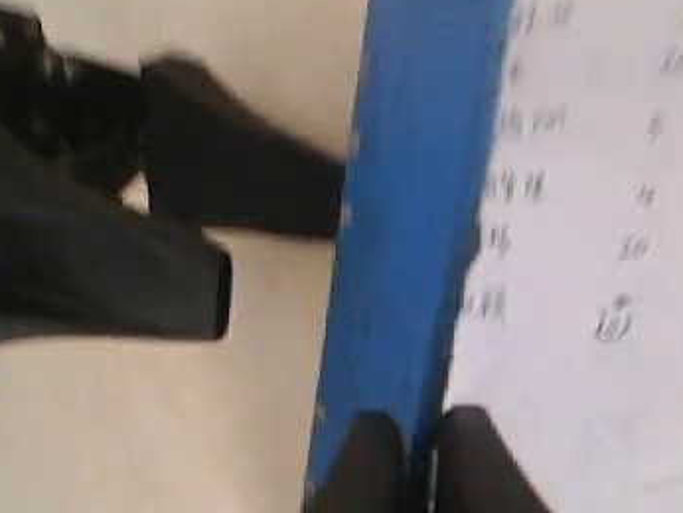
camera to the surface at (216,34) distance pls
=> 35.9 cm.
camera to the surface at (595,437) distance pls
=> 22.1 cm.
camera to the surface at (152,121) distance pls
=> 29.5 cm.
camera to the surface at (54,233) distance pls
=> 21.0 cm.
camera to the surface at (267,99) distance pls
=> 33.1 cm.
